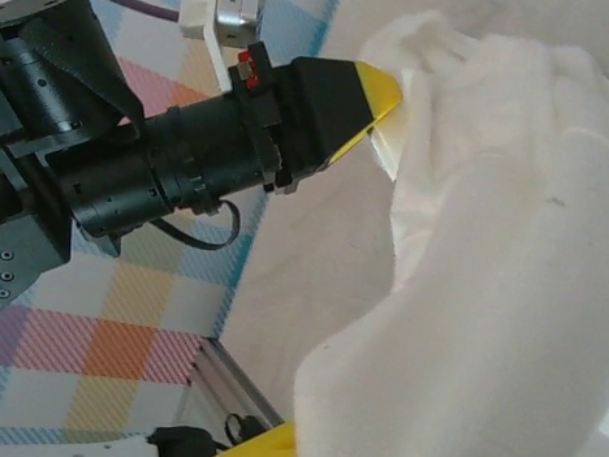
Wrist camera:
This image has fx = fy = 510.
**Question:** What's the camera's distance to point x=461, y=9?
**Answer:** About 50.4 centimetres.

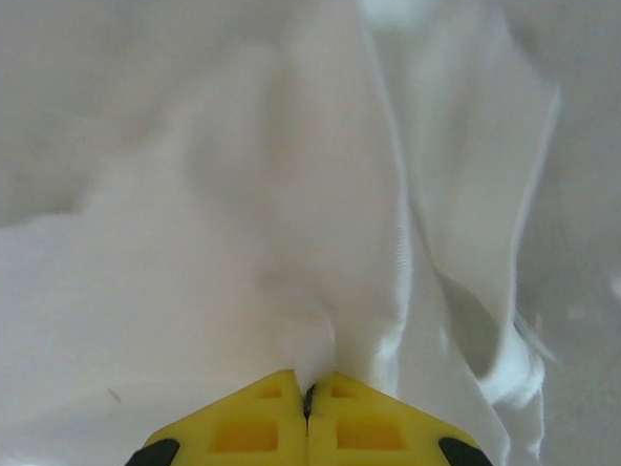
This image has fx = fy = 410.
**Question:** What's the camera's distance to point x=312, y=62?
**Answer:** About 13.9 centimetres.

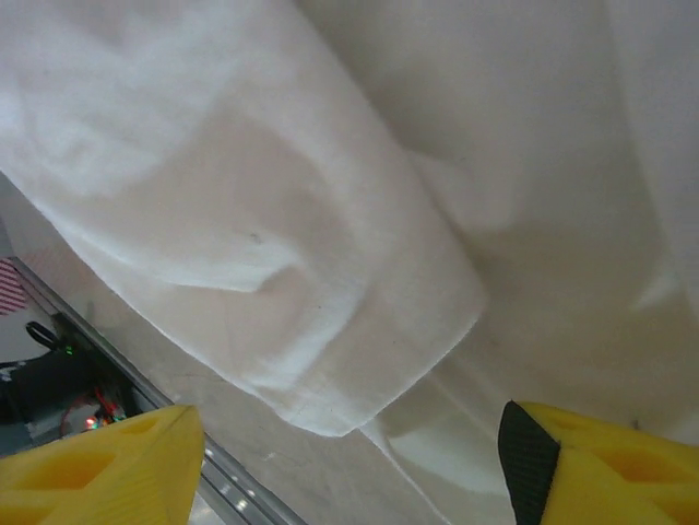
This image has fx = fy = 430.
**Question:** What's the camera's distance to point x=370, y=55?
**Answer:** About 10.3 centimetres.

